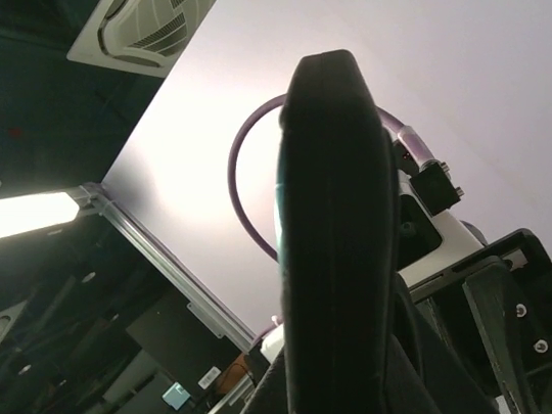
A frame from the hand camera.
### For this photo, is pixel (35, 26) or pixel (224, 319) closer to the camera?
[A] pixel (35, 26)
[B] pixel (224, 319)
[B]

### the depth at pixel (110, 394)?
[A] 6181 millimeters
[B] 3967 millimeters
[B]

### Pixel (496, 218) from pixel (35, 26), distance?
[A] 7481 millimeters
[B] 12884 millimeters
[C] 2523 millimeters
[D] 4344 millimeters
[C]

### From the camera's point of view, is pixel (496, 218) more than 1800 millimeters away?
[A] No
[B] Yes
[A]

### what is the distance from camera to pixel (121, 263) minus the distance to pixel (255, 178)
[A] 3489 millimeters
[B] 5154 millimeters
[A]

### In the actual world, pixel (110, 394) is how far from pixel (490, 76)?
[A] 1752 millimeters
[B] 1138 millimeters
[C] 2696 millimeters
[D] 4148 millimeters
[D]

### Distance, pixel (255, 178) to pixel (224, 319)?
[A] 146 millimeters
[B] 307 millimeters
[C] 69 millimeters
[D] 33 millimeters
[B]

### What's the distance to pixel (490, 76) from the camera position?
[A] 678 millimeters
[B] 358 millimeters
[A]

